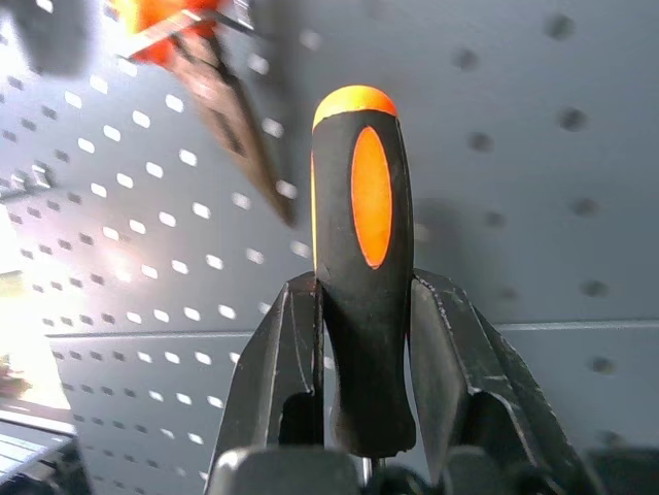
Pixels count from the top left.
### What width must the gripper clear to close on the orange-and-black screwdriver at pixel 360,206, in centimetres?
Maybe 2.1 centimetres.

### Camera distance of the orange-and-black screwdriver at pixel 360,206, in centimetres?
8.6 centimetres, roughly.

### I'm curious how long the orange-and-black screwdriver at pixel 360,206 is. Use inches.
Roughly 3.2 inches at its longest.

